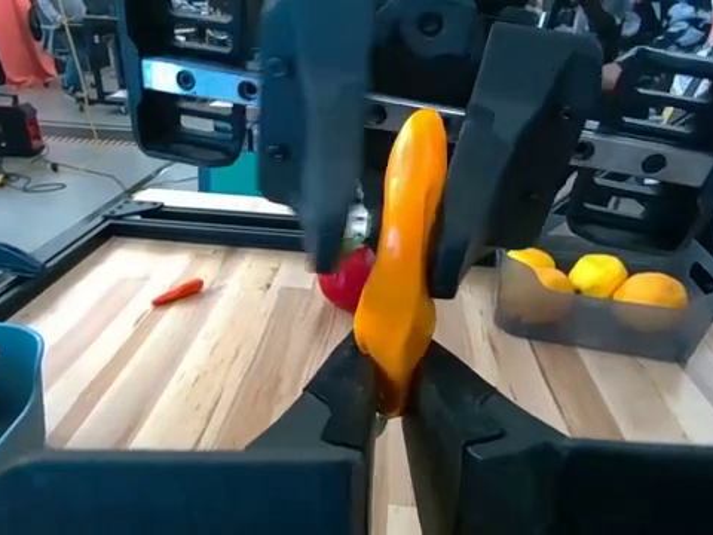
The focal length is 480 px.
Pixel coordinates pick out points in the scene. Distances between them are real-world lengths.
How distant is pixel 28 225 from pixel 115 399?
3039 millimetres

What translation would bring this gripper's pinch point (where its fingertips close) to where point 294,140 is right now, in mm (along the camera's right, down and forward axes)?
(-25, -56, 28)

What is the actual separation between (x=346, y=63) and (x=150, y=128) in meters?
0.083

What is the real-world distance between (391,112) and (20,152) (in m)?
4.750

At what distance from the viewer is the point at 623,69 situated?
0.454 feet

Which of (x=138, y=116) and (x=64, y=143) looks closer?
(x=138, y=116)

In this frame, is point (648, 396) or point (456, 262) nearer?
point (456, 262)

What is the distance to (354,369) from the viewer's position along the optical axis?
8.1 cm

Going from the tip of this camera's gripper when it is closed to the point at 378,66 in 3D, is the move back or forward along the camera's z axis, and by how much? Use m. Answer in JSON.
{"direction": "forward", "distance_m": 0.034}

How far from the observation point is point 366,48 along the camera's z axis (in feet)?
0.382

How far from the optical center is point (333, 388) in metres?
0.073

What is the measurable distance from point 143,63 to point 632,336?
454 mm

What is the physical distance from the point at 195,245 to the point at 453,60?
1.728 feet

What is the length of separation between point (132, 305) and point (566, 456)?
19.99 inches

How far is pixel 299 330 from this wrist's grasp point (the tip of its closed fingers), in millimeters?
358

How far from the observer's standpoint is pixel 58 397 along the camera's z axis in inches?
14.25

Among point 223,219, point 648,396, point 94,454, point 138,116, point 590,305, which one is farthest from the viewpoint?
point 223,219

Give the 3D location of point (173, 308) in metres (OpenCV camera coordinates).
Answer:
(-0.186, 0.041, 0.481)

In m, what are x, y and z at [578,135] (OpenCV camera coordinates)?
(0.057, -0.034, 0.126)

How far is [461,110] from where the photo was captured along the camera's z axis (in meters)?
0.141

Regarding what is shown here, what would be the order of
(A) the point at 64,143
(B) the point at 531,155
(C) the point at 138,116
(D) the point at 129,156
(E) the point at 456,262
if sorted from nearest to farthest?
(E) the point at 456,262 < (B) the point at 531,155 < (C) the point at 138,116 < (D) the point at 129,156 < (A) the point at 64,143

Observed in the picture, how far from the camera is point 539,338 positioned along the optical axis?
46.7 cm

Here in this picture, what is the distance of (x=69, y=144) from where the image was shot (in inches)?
171.82

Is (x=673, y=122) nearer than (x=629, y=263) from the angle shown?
Yes

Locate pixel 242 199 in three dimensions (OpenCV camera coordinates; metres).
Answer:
(-0.177, -0.105, 0.745)

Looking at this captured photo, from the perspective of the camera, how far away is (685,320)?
1.405 feet

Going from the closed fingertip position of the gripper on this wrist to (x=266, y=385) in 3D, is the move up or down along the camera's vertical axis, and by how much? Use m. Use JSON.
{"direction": "down", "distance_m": 0.076}
